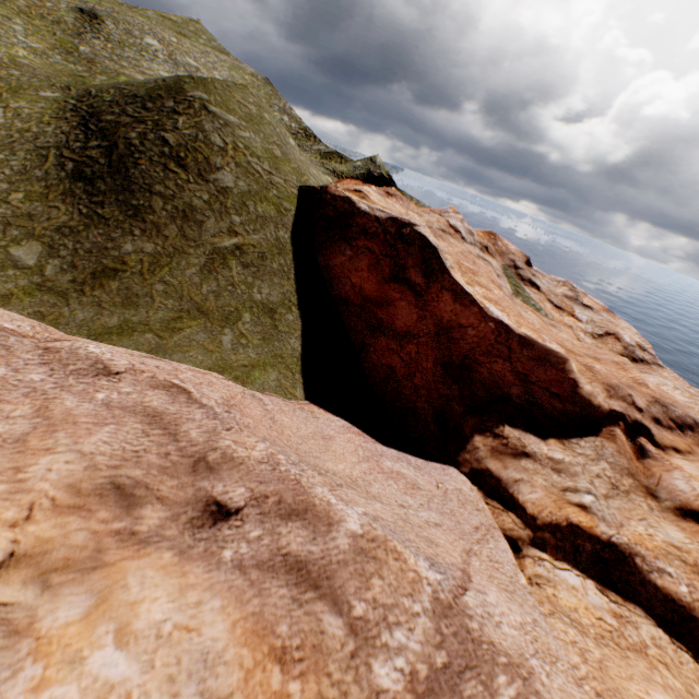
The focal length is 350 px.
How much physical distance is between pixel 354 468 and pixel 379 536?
4.72 m

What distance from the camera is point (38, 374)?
12.2 m

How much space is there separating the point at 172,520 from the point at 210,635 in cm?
325

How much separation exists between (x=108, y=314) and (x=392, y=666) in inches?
677

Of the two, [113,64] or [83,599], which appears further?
[113,64]

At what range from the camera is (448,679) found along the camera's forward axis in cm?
864

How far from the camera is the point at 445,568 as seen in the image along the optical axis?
35.9 ft

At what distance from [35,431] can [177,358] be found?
6.38 meters

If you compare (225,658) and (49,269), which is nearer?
(225,658)

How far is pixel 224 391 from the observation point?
52.2ft

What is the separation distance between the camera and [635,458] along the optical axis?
21875 millimetres

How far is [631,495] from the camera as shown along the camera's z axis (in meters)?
20.0

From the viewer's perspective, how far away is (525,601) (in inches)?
485

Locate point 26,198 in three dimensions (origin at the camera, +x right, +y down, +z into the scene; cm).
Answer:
(-1654, -775, 1791)

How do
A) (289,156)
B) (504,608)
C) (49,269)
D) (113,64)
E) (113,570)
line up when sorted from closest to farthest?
(113,570), (504,608), (49,269), (289,156), (113,64)

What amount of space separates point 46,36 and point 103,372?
43301 millimetres

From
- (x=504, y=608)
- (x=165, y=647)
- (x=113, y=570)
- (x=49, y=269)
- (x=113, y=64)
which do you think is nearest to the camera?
(x=165, y=647)

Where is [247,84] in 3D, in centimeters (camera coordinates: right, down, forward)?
(-771, -2000, 2639)

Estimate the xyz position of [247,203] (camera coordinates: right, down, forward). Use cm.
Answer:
(-640, -913, 2189)

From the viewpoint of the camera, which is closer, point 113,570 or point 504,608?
point 113,570

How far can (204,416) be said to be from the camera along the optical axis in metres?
13.2

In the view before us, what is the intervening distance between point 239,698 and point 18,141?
2811 cm

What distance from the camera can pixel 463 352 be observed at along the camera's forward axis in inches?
839
